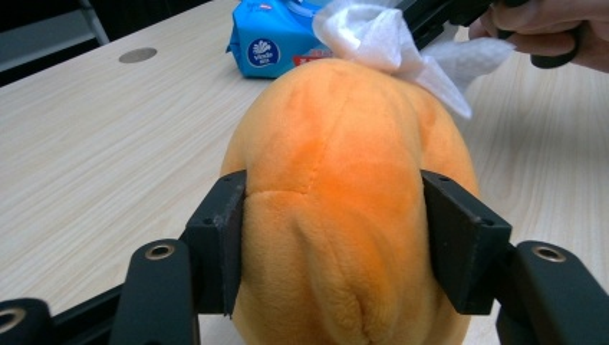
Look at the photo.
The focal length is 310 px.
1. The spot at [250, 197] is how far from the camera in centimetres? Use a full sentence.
The depth of the spot at [250, 197] is 8.5 centimetres.
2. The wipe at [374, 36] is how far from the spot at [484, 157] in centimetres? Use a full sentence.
Between the spot at [484, 157] and the wipe at [374, 36], the distance is 15.7 centimetres.
